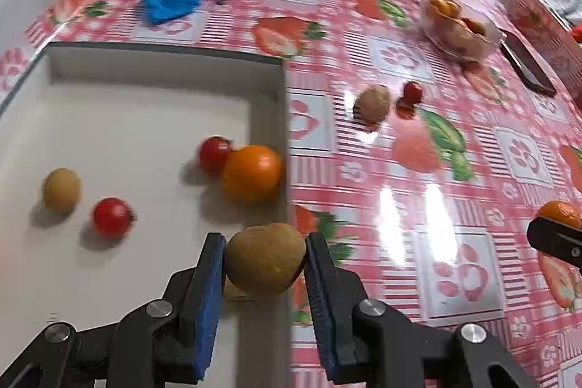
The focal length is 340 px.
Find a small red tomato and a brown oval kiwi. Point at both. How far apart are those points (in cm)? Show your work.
Small red tomato: pixel (215, 153), depth ≈ 20.8 cm
Brown oval kiwi: pixel (265, 258), depth ≈ 10.4 cm
Offset across the image ≈ 4.5 cm
Depth offset = 20.8 − 10.4 = 10.4 cm
Distance = √(offset across the image² + depth offset²) = √(4.5² + 10.4²) = 11.3 cm
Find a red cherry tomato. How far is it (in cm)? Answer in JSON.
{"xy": [412, 93], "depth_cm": 29.0}
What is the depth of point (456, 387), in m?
0.05
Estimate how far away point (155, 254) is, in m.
0.18
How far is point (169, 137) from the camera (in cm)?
23.6
